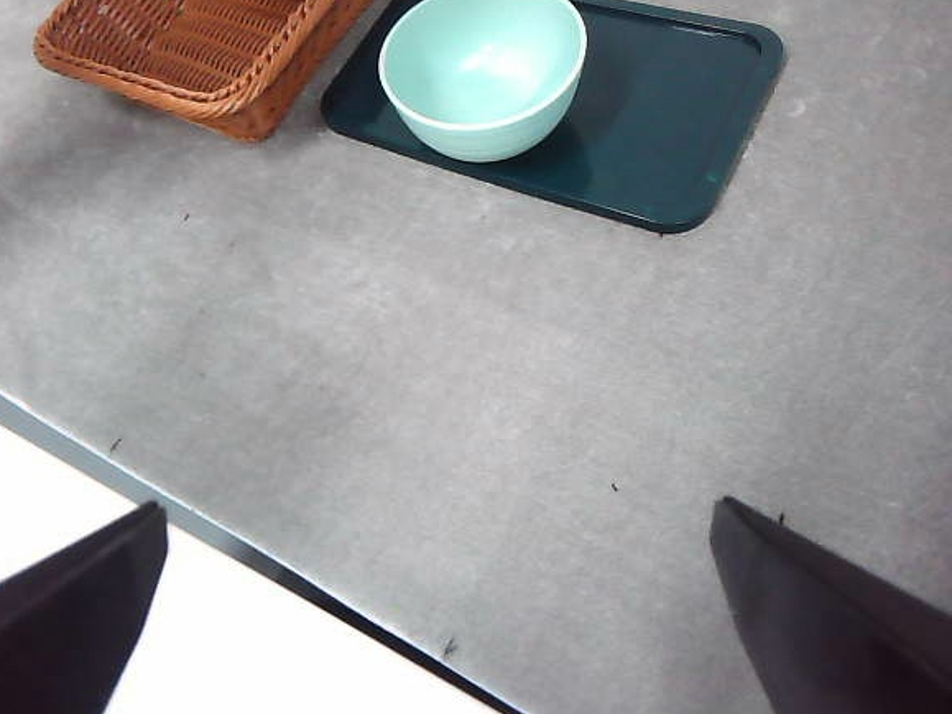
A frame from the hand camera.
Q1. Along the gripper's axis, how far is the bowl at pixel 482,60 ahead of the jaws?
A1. approximately 15.8 in

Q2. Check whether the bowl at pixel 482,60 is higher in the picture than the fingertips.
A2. yes

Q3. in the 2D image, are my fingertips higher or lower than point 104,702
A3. higher

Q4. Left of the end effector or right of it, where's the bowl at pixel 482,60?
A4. right

